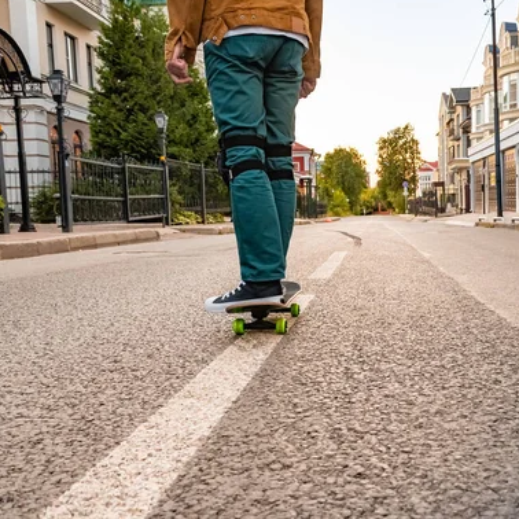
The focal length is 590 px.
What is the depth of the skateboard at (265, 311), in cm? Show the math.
Endpoints: (232, 324), (300, 289)
Real size ≈ 33.7 cm
Size in pixels = √((300 - 232)² + (324 - 289)²) = 76 px
Depth = focal length × real size / size in pixels = 590 × 33.7 / 76 = 261.6 cm
